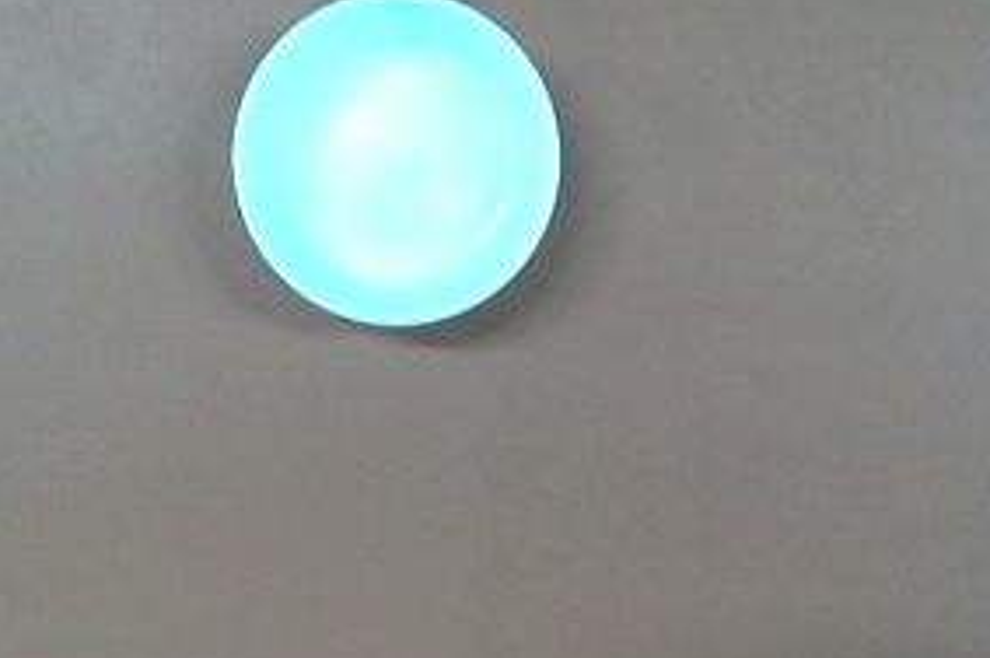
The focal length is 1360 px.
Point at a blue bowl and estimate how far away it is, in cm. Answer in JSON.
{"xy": [393, 155], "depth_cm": 53.0}
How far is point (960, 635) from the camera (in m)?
0.56
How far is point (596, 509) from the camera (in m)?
0.56
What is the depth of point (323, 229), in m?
0.53
